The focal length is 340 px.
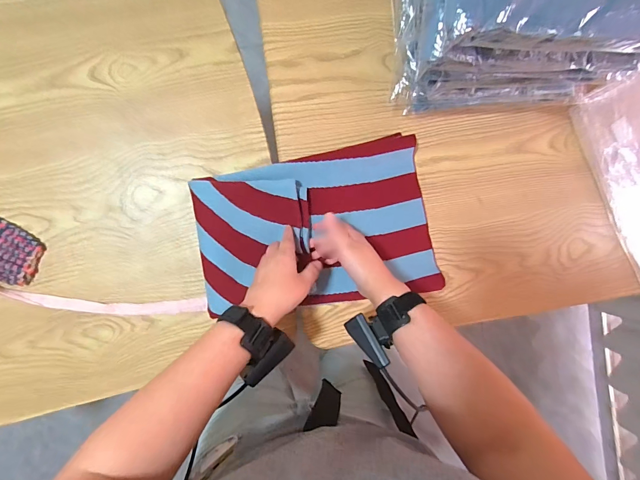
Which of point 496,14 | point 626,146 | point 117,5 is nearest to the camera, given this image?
point 496,14

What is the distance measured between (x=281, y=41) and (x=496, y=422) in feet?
1.81

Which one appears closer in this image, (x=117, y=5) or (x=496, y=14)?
(x=496, y=14)

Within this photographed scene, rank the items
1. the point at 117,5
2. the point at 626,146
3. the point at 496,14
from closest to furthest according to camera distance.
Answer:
the point at 496,14
the point at 117,5
the point at 626,146

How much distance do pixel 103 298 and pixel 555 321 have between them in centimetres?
166.9

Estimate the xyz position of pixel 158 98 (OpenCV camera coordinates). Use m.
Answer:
(-0.240, -0.210, 0.499)

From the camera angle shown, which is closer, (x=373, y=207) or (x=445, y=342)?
(x=445, y=342)

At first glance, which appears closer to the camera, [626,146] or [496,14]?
[496,14]

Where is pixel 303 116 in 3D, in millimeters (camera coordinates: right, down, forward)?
(-25, -188, 512)

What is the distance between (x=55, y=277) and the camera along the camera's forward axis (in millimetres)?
495

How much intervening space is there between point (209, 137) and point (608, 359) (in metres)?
1.72

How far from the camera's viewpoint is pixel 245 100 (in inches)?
20.07

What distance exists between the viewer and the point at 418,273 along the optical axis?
1.749 feet

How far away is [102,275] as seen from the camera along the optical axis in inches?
19.81

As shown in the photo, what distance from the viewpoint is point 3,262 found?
0.47 m

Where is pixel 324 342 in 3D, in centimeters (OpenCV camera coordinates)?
(0.6, 16.2, 53.3)

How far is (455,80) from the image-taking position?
0.44 metres

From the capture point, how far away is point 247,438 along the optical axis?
39.9cm

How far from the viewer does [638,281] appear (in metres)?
0.58

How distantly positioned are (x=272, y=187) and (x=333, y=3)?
298 millimetres

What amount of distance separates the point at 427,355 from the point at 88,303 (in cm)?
48.2

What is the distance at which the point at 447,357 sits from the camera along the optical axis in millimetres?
345

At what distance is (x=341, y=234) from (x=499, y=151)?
1.054 ft
